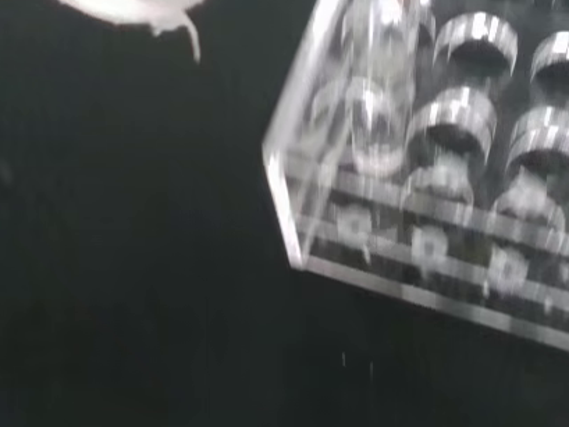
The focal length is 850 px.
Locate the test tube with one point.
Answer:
(384, 7)

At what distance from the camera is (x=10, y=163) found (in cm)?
29.9

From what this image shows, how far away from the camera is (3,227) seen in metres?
0.290

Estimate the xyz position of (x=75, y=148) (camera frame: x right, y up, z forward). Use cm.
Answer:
(-7.4, 2.3, 29.8)

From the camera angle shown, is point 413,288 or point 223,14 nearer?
point 413,288

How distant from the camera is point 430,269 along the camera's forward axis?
0.882 feet

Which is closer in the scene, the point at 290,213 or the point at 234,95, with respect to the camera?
the point at 290,213

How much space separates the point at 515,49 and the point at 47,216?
0.556 ft

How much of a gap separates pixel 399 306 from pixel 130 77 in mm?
128

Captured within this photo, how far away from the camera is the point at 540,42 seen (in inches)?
11.50

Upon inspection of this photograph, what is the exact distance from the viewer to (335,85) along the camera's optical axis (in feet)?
0.804

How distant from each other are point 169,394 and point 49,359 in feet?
0.135

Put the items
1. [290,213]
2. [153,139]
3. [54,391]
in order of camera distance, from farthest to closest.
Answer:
[153,139] > [54,391] > [290,213]

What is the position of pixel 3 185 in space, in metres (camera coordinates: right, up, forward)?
(-0.098, 0.010, 0.296)

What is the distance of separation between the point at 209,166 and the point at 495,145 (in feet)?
0.314

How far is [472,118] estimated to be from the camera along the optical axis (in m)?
0.284

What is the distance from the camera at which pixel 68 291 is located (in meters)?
0.279

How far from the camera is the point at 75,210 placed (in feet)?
0.950
